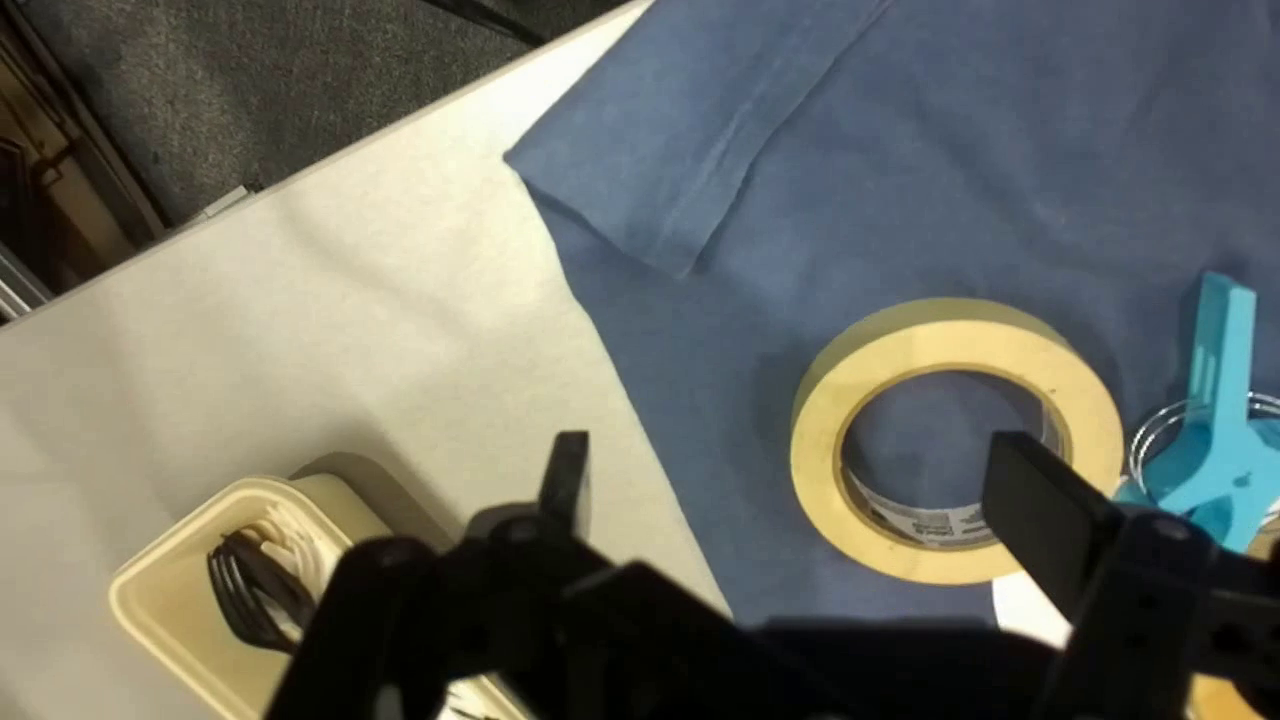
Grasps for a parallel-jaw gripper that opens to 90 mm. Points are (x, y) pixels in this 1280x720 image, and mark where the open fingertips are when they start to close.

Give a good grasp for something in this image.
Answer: [[768, 473], [870, 449]]

